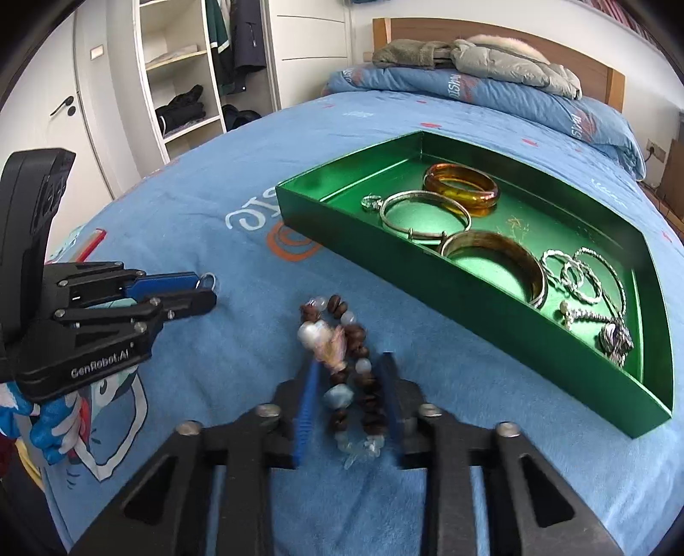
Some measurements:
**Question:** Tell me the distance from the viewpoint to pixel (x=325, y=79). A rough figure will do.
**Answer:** 50 in

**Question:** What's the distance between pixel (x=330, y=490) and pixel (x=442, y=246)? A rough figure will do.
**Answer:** 6 in

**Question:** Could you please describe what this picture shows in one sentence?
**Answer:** Black robotic grippers are at work over a bed with a blue cover, with one holding a beaded bracelet in front of a green tray of jewellery.

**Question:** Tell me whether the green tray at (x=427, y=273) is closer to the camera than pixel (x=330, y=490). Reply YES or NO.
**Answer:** NO

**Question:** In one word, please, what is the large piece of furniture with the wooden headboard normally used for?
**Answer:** Sleeping

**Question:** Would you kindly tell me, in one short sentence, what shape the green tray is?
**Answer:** The green tray is rectangular.

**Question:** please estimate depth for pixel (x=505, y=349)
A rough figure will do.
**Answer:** 5 in

